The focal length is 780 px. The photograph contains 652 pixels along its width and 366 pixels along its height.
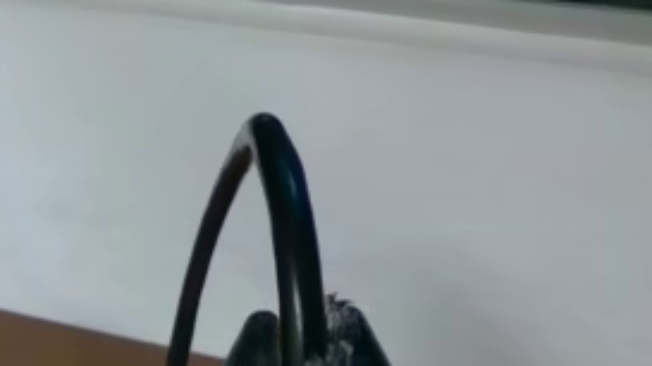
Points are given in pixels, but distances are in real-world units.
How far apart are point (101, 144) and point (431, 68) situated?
0.29 m

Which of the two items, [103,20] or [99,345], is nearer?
[103,20]

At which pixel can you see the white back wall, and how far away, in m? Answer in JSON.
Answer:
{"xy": [612, 216], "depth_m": 0.590}

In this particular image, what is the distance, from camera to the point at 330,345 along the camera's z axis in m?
0.09

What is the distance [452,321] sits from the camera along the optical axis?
2.226 ft

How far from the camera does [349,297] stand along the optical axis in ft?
2.26

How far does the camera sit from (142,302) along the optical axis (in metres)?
0.75

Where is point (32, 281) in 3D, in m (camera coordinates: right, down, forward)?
(-0.295, 0.097, 0.774)

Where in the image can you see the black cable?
(280, 178)

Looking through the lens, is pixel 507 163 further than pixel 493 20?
Yes

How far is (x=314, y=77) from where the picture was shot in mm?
583

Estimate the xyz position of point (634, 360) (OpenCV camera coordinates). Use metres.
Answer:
(0.251, 0.143, 0.657)

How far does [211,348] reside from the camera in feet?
2.50

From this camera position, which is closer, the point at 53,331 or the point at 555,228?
the point at 555,228

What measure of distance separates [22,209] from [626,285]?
1.748 feet

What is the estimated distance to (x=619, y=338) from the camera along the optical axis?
649mm

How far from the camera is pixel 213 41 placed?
58.6 cm

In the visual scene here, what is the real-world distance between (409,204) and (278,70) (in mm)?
149

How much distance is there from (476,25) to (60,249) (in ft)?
1.47
